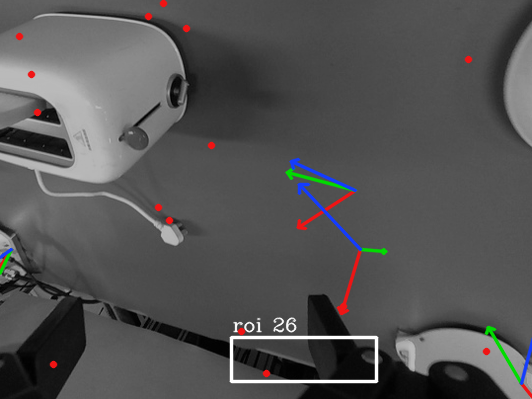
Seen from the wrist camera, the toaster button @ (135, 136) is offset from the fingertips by 7.3 cm left.
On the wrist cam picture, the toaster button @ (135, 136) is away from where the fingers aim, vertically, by 5.1 cm up.
